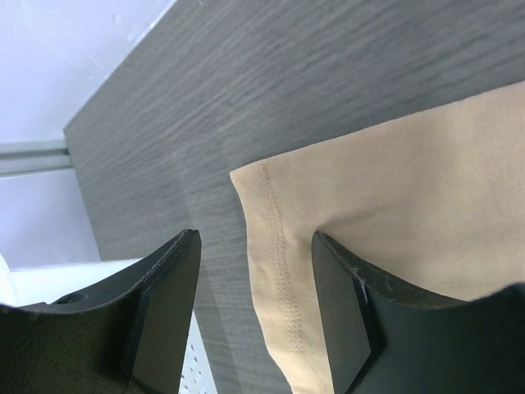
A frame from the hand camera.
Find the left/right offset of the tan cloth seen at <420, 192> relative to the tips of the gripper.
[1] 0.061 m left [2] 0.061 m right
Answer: 2
